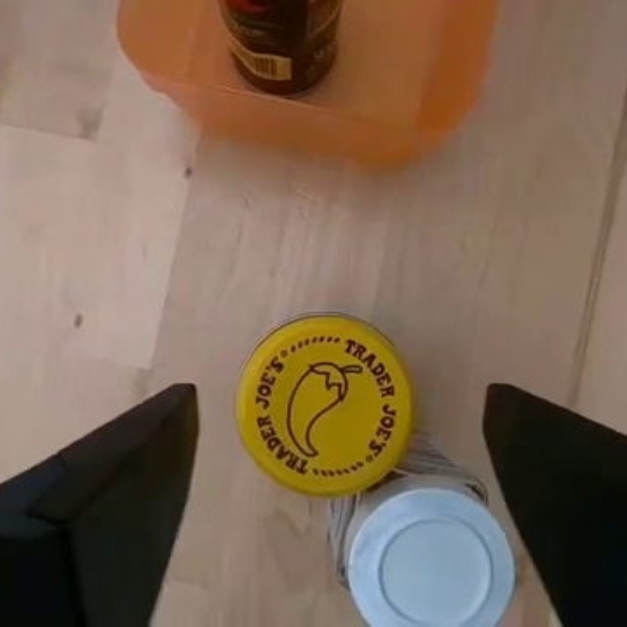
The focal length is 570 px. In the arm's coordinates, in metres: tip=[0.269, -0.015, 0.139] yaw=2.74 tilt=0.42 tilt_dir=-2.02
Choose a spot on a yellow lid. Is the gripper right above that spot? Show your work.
Yellow lid: pixel (323, 397)
Spot straight below the gripper: (322, 401)
Gap right in the picture: about 0.001 m
Gap up in the picture: about 0.001 m
Picture right, in the arm's axes = (cos(yaw), sin(yaw)) = (cos(2.74), sin(2.74)) = (-0.920, 0.391)
Picture up, in the arm's axes = (-sin(yaw), cos(yaw)) = (-0.391, -0.920)
Move = gap right * picture right + gap up * picture up = 0.001 * (-0.920, 0.391) + 0.001 * (-0.391, -0.920) = (-0.001, -0.001) m
Target = tip + move = (0.269, -0.015) + (-0.001, -0.001) = (0.268, -0.016) m
Length of the move = sqrt((-0.001)^2 + (-0.001)^2) = 0.001 m
Lined up (within 0.02 m)? 0.001 < 0.02, so yes
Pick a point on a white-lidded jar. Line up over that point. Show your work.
White-lidded jar: pixel (427, 547)
Spot straight below the gripper: (322, 401)
Gap right in the picture: about 0.028 m
Gap up in the picture: about -0.038 m
Picture right, in the arm's axes = (cos(yaw), sin(yaw)) = (cos(2.74), sin(2.74)) = (-0.920, 0.391)
Picture up, in the arm's axes = (-sin(yaw), cos(yaw)) = (-0.391, -0.920)
Move = gap right * picture right + gap up * picture up = 0.028 * (-0.920, 0.391) + (-0.038) * (-0.391, -0.920) = (-0.011, 0.046) m
Target = tip + move = (0.269, -0.015) + (-0.011, 0.046) = (0.258, 0.031) m
Length of the move = sqrt((-0.011)^2 + 0.046^2) = 0.047 m
Lined up to begin with (within 0.02 m)? 0.047 >= 0.02, so no
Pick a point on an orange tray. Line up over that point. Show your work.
Orange tray: pixel (392, 101)
Spot straight below the gripper: (322, 401)
Gap right in the picture: about 0.042 m
Gap up in the picture: about 0.127 m
Picture right, in the arm's axes = (cos(yaw), sin(yaw)) = (cos(2.74), sin(2.74)) = (-0.920, 0.391)
Picture up, in the arm's axes = (-sin(yaw), cos(yaw)) = (-0.391, -0.920)
Move = gap right * picture right + gap up * picture up = 0.042 * (-0.920, 0.391) + 0.127 * (-0.391, -0.920) = (-0.088, -0.100) m
Target = tip + move = (0.269, -0.015) + (-0.088, -0.100) = (0.181, -0.115) m
Length of the move = sqrt((-0.088)^2 + (-0.100)^2) = 0.133 m
Lined up to begin with (within 0.02 m)? 0.133 >= 0.02, so no
